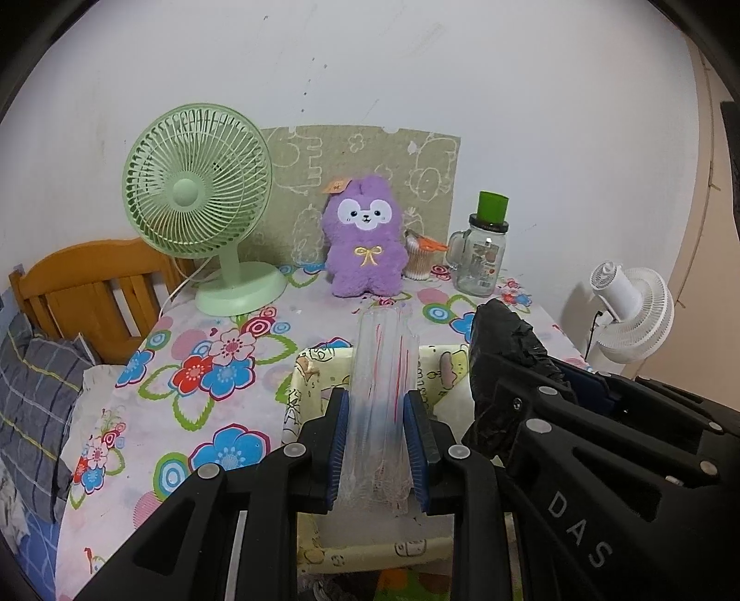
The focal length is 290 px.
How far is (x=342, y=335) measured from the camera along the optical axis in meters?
0.388

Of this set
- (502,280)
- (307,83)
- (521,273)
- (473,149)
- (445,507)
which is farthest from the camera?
(521,273)

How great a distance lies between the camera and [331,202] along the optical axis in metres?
0.456

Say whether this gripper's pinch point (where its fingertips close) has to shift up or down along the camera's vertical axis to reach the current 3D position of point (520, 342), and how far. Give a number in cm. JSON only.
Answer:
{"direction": "up", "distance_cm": 2.6}

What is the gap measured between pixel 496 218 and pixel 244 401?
0.453m

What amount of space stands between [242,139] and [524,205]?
0.572 metres

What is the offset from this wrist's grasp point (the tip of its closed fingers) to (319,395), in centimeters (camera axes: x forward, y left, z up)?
(10.0, 4.4, -2.6)

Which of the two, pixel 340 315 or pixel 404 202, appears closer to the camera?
pixel 340 315

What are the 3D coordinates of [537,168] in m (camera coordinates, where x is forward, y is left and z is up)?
(0.486, -0.366, 0.344)

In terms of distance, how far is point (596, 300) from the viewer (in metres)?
0.721

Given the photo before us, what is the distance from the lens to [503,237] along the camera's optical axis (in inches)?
17.19

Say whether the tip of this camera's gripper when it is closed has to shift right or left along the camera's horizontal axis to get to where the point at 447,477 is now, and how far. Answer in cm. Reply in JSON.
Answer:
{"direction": "right", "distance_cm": 2.2}

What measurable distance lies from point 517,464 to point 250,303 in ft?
1.434

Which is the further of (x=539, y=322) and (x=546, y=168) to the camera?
(x=546, y=168)

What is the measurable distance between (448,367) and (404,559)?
6.26 inches

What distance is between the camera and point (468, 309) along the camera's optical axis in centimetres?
45.7

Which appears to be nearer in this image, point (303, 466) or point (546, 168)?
point (303, 466)

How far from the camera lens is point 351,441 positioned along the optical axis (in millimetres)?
107

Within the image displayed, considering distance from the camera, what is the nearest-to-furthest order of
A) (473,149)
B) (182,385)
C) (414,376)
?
(414,376)
(182,385)
(473,149)

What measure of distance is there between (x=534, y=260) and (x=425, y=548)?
0.699 meters

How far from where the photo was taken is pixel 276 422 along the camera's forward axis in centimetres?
26.8

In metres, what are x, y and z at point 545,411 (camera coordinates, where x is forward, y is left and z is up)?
(0.067, -0.049, -0.025)

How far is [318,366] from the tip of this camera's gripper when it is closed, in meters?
0.096

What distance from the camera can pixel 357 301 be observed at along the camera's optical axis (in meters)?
0.460

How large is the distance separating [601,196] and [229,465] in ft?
3.074

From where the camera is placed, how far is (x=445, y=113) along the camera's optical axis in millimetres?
419

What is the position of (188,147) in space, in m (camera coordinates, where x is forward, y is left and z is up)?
(0.230, 0.213, 0.203)
